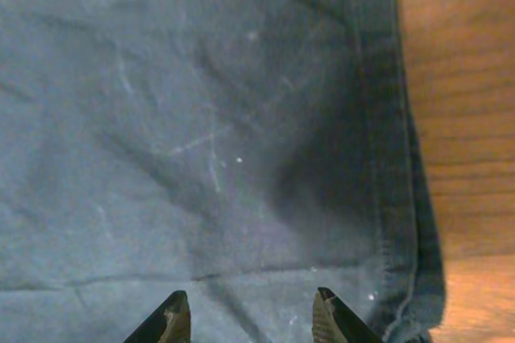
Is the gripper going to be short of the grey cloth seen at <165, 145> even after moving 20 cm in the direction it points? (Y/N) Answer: N
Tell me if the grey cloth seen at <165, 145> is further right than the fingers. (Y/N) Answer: N
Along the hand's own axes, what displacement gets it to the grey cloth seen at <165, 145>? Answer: left by 3.9 cm, up by 2.3 cm, forward by 8.3 cm
